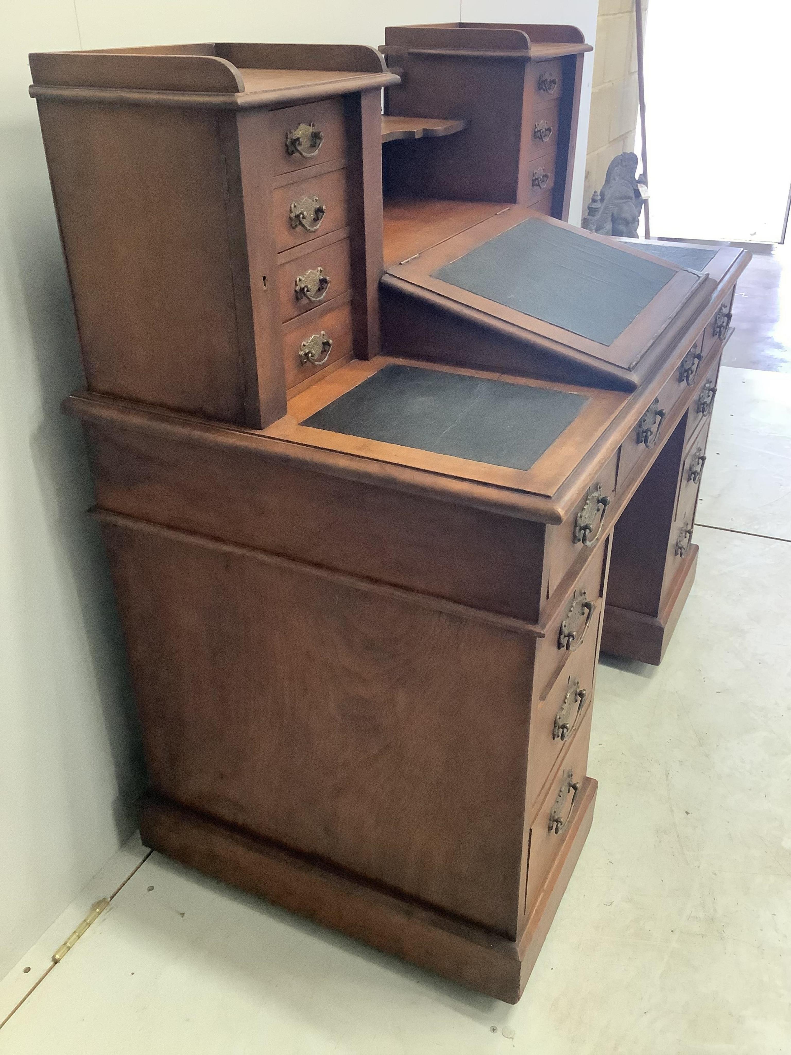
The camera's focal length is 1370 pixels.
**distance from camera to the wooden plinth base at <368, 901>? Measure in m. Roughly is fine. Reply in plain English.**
Its depth is about 1.8 meters.

